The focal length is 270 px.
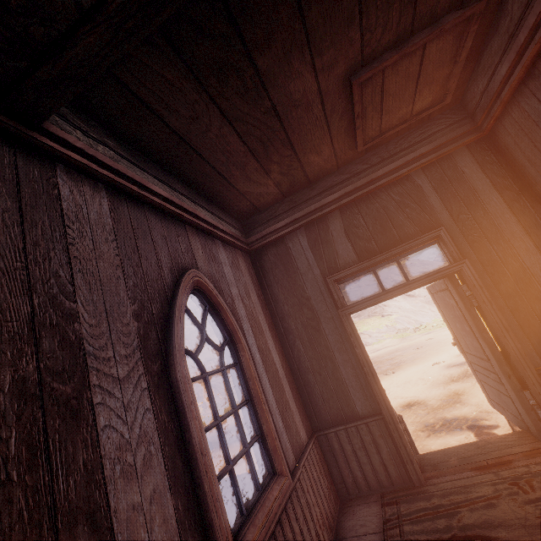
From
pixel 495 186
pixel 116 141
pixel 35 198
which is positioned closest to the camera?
pixel 35 198

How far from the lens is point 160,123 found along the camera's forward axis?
2.50 meters

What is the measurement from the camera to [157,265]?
2342 millimetres

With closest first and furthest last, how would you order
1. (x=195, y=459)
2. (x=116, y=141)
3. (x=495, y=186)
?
(x=195, y=459), (x=116, y=141), (x=495, y=186)

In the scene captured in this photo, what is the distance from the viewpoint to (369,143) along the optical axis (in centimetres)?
379

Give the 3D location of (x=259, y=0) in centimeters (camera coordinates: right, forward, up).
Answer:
(-8, 190, 190)

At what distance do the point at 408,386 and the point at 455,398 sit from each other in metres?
2.81

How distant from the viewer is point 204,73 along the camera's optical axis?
2223 mm

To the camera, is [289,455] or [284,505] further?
[289,455]

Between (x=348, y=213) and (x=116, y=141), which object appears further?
(x=348, y=213)

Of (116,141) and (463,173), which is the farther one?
(463,173)

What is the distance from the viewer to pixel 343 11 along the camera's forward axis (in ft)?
7.09

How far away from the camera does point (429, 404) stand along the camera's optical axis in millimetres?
8148

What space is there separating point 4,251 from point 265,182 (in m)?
3.11

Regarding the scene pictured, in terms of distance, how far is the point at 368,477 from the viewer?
3529mm

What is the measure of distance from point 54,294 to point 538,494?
4331 millimetres

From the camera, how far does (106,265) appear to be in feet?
6.07

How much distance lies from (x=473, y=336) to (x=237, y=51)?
4.39 metres

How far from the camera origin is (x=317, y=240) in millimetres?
4285

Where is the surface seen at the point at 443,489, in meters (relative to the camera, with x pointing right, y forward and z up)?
(1.97, 3.08, -2.49)

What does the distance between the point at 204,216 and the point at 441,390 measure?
9.59m

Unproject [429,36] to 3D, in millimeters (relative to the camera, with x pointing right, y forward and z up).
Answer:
(1503, 2551, 2204)

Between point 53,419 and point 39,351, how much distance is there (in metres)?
0.32
